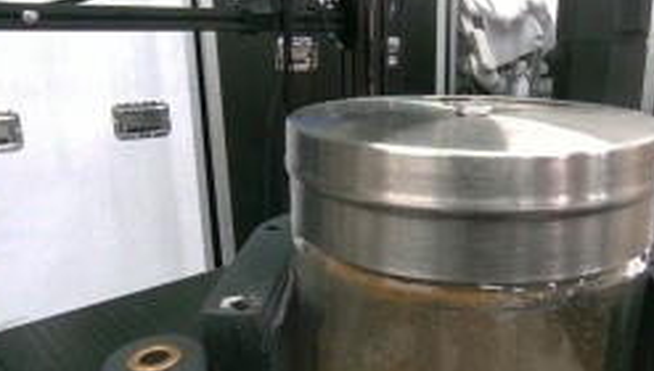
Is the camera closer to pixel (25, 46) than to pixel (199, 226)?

yes

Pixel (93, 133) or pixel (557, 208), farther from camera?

pixel (93, 133)

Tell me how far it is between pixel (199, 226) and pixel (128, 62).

0.54 meters

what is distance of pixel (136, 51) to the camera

1.72 meters

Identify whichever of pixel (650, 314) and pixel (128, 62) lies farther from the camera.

pixel (128, 62)

